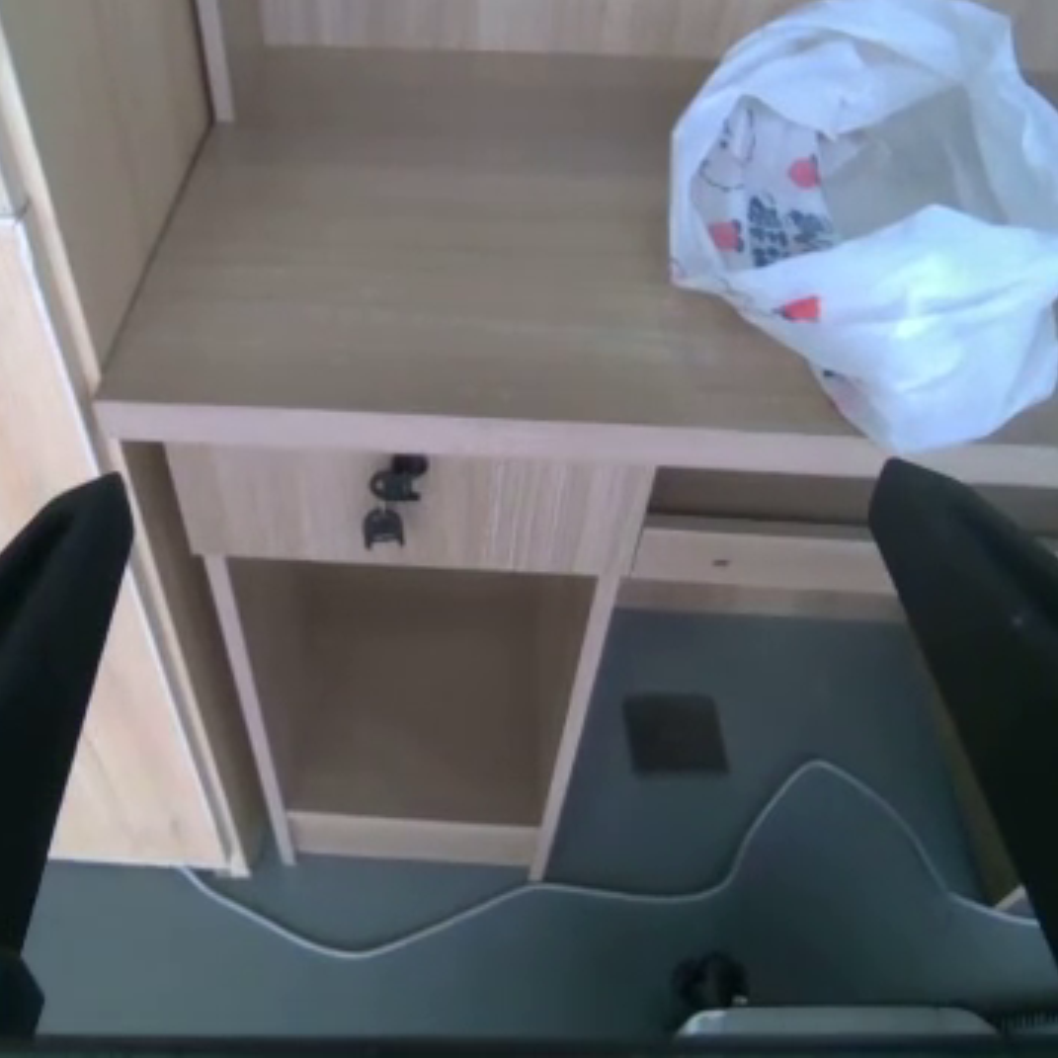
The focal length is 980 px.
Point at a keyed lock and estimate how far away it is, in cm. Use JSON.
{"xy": [383, 529], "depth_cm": 55.6}
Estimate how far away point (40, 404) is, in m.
0.510
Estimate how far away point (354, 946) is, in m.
0.940
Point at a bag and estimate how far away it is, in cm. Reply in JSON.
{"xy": [955, 244], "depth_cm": 45.2}
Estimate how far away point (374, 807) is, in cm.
91.5
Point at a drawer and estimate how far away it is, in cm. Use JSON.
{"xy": [508, 514], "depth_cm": 56.8}
